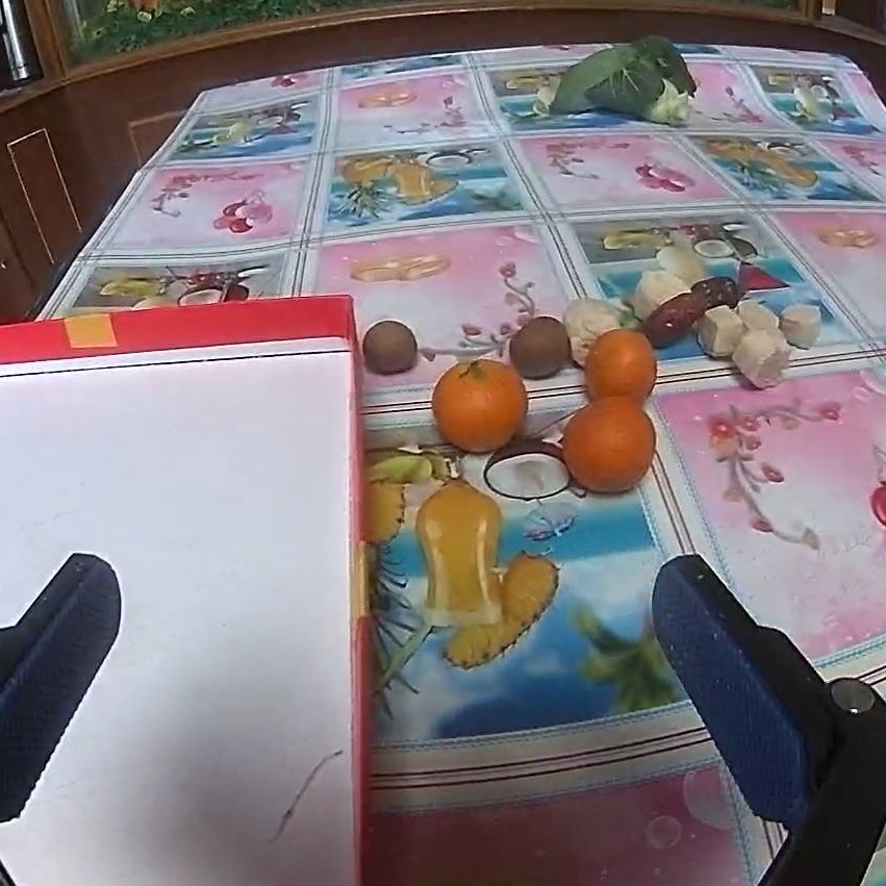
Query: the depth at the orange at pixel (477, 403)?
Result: 22.4 centimetres
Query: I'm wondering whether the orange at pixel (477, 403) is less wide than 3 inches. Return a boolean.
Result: true
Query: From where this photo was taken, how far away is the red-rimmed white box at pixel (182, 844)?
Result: 13.0 centimetres
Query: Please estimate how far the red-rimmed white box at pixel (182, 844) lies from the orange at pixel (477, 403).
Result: 17.1 centimetres
